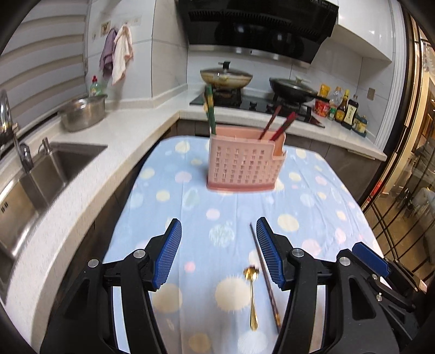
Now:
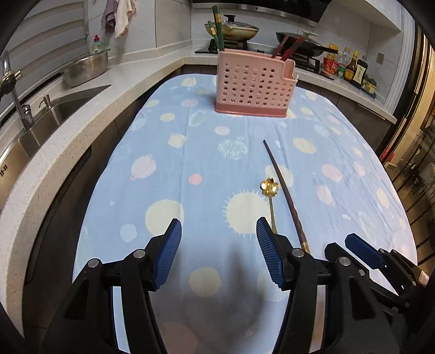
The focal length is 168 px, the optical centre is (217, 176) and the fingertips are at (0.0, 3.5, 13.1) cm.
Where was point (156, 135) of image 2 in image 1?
[154, 217]
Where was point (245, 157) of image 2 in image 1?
[232, 243]
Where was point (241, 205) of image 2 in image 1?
[227, 288]
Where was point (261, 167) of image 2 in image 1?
[246, 252]
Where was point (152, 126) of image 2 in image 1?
[149, 206]
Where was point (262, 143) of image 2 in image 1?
[248, 226]
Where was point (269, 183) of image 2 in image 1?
[250, 270]
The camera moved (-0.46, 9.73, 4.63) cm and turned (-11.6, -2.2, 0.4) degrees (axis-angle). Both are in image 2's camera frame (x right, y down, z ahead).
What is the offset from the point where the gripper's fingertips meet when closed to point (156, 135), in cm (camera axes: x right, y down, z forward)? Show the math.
In image 1: (154, 217)
Lens distortion: too large to triangulate
Depth ≈ 29.8 cm
Right of the camera ≈ -11.7 cm
Down from the camera ≈ -7.9 cm
Offset = (right, down, depth) - fingertips = (-11.7, -7.9, 29.8) - (0.0, 3.5, 13.1) = (-11.7, -11.4, 16.7) cm
Between the fingers? no
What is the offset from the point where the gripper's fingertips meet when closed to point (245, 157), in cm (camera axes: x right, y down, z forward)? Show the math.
In image 1: (232, 243)
Lens distortion: too large to triangulate
Depth ≈ 27.4 cm
Right of the camera = (x - centre x) × depth / focal length = (245 - 217) × 27.4 / 168 = 4.6 cm
Down from the camera = (y - centre y) × depth / focal length = (157 - 176) × 27.4 / 168 = -3.1 cm
Offset = (right, down, depth) - fingertips = (4.6, -3.1, 27.4) - (0.0, 3.5, 13.1) = (4.6, -6.6, 14.3) cm
Between the fingers? no
